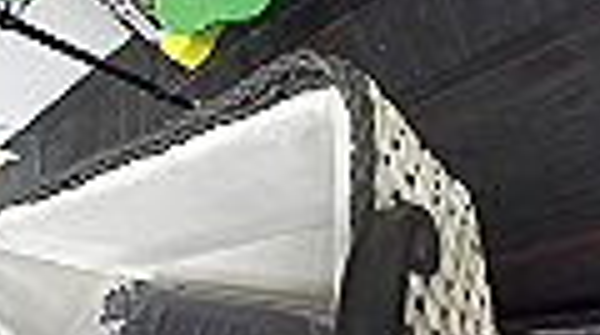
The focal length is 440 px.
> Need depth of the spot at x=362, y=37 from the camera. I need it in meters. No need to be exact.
1.02m
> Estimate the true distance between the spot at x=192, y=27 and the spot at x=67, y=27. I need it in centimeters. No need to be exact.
73cm
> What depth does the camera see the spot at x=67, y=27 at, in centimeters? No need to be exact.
136cm
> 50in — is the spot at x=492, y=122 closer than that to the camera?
yes
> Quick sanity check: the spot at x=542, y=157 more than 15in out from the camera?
yes
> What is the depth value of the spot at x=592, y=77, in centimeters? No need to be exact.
74cm
